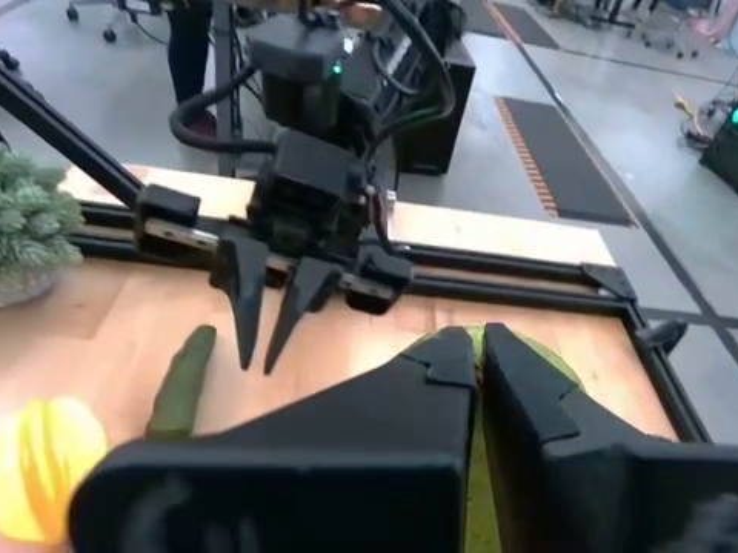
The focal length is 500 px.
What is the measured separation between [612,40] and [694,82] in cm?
99.1

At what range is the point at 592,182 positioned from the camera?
2.811 m

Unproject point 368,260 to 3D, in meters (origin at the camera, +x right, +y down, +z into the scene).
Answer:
(0.000, -0.012, 0.375)

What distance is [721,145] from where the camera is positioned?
3.198m

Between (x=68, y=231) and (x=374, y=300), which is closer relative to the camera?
(x=374, y=300)

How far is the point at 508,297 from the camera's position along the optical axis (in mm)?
585

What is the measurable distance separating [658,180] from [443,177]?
1.481m

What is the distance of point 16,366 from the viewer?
1.487ft

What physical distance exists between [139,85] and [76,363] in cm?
290.3

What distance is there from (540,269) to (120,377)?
476mm

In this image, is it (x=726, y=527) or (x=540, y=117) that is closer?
(x=726, y=527)

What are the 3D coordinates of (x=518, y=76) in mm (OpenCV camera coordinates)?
(1247, -1666, 4037)

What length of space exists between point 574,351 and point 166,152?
2.301 meters

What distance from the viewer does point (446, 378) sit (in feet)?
0.216

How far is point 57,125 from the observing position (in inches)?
18.33

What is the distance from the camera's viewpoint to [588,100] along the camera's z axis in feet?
12.663

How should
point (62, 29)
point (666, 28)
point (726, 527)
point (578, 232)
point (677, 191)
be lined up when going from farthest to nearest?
1. point (666, 28)
2. point (62, 29)
3. point (677, 191)
4. point (578, 232)
5. point (726, 527)

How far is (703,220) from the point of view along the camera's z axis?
2676mm

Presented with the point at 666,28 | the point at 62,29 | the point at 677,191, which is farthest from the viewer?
the point at 666,28

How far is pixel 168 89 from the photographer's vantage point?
9.602 ft

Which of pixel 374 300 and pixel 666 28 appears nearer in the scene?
pixel 374 300

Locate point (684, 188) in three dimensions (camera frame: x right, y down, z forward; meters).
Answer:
(1.986, -0.556, 2.956)

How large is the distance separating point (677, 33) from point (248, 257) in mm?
5935
